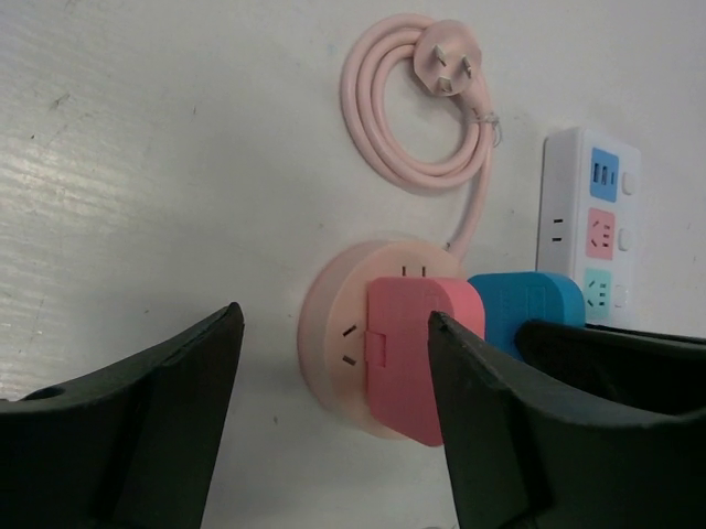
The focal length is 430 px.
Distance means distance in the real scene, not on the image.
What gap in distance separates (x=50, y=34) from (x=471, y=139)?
21.3 centimetres

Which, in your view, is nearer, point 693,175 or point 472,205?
point 472,205

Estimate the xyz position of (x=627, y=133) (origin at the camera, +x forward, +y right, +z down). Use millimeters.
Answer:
(373, 241, -117)

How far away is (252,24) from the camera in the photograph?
20.2cm

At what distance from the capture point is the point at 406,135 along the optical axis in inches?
9.81

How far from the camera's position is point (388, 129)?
0.24m

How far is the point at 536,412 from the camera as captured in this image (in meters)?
0.06

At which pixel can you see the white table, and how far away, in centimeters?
(132,165), 17.7 centimeters

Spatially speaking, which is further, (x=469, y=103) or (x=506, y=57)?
(x=506, y=57)

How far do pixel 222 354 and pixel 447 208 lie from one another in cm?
18.0

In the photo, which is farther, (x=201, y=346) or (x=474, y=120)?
(x=474, y=120)

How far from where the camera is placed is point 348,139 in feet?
0.75

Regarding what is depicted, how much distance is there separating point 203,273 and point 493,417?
14.7 cm

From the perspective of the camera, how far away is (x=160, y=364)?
93 mm

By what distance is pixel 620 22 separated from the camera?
14.39 inches

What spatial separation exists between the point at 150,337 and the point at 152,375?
0.342ft

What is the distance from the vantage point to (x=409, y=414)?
0.17 meters

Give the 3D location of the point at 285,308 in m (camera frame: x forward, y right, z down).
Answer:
(0.212, -0.032, 0.020)
